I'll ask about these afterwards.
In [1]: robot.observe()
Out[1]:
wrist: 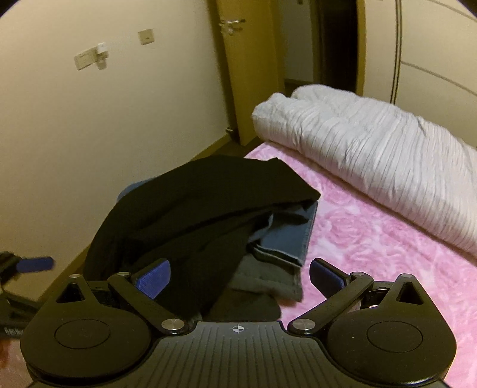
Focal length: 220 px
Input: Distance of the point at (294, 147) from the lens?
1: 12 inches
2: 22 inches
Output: 2: 22 inches
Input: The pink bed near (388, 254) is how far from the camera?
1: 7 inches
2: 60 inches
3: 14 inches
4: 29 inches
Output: 3: 14 inches
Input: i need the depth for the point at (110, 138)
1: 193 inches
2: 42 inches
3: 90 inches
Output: 2: 42 inches
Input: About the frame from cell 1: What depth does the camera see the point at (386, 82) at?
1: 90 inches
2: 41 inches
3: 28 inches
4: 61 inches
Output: 2: 41 inches
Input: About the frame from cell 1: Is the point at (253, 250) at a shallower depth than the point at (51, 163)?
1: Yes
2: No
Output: 1: Yes
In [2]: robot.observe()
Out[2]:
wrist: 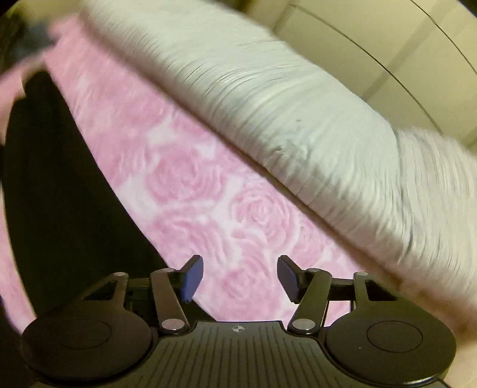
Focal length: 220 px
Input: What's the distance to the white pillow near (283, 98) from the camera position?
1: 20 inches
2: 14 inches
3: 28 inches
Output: 2: 14 inches
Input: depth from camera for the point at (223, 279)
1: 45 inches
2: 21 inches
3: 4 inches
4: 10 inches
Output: 4: 10 inches
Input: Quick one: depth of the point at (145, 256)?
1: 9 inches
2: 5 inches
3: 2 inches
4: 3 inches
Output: 1: 9 inches
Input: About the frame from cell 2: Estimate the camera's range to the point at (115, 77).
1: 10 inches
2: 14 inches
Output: 2: 14 inches
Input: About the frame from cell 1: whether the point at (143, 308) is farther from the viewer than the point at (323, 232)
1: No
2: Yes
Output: 1: No
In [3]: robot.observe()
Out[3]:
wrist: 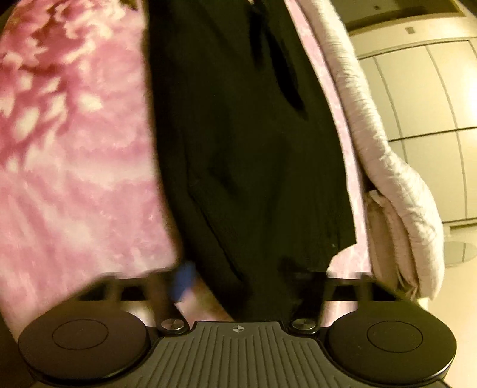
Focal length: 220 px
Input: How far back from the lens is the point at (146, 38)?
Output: 5 inches
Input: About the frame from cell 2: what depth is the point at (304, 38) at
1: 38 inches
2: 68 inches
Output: 1: 38 inches
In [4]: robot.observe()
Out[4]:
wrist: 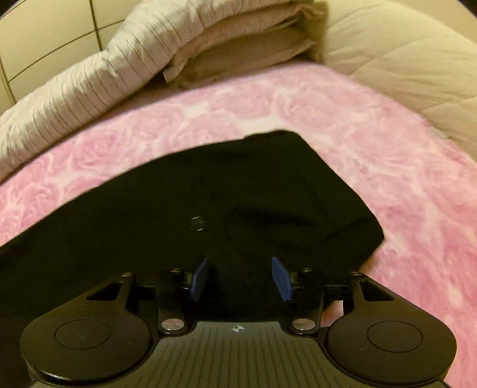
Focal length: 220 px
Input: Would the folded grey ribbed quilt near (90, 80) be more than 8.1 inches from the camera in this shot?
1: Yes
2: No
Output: 1: Yes
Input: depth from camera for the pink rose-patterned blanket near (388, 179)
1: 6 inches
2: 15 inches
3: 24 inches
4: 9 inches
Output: 4: 9 inches
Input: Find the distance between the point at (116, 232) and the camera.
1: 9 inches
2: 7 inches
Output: 2: 7 inches
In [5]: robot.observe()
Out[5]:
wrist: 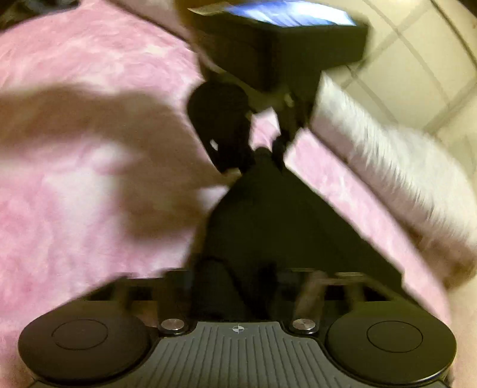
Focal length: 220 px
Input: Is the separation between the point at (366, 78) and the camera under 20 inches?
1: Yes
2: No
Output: 2: No
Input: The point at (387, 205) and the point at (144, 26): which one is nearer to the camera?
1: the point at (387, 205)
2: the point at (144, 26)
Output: 2: the point at (144, 26)
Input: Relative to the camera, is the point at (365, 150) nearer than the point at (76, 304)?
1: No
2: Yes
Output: 1: No
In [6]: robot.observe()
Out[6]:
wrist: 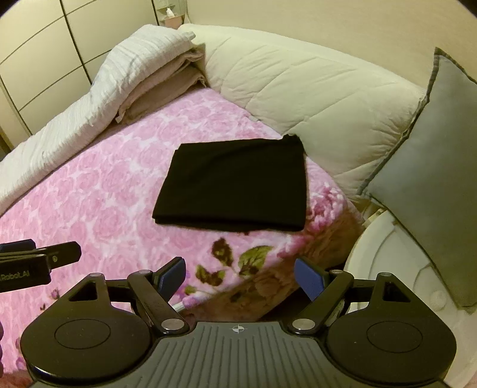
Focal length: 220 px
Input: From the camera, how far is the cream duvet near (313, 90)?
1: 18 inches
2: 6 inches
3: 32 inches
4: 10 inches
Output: 1: 18 inches
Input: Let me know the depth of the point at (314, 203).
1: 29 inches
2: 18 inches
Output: 2: 18 inches
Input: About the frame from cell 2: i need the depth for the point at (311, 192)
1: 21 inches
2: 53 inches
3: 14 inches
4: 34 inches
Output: 3: 14 inches
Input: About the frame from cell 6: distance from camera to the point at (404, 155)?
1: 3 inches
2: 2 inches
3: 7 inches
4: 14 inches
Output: 4: 14 inches
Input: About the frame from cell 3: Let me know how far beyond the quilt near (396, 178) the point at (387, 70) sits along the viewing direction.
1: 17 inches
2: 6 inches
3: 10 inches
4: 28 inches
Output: 4: 28 inches
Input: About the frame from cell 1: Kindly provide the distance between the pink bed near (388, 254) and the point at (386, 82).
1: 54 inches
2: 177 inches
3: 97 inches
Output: 1: 54 inches
